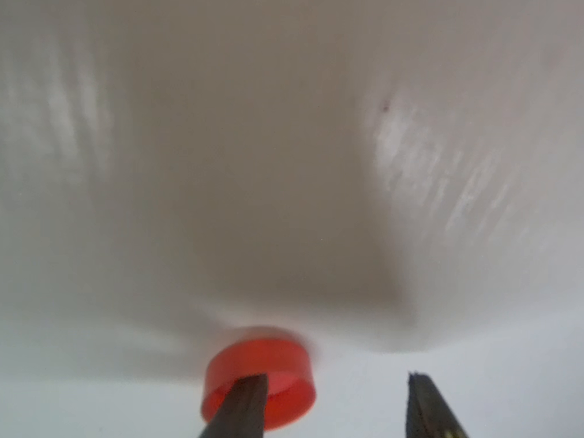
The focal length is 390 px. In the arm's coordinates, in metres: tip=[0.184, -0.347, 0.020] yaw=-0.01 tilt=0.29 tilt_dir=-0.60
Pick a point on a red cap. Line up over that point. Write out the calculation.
Red cap: pixel (264, 355)
Going straight down, the gripper lands at: (327, 369)
Error right in the image: about -0.014 m
Error up in the image: about 0.017 m
Image right, in the arm's axes = (cos(yaw), sin(yaw)) = (cos(-0.01), sin(-0.01)) = (1.000, -0.010)
Image up, in the arm's axes = (-sin(yaw), cos(yaw)) = (0.010, 1.000)
Move = error right * image right + error up * image up = -0.014 * (1.000, -0.010) + 0.017 * (0.010, 1.000) = (-0.014, 0.017) m
Target = tip + move = (0.184, -0.347) + (-0.014, 0.017) = (0.170, -0.330) m
Length of the move = sqrt((-0.014)^2 + 0.017^2) = 0.022 m
Lined up already (within 0.02 m)? 0.022 >= 0.02, so no
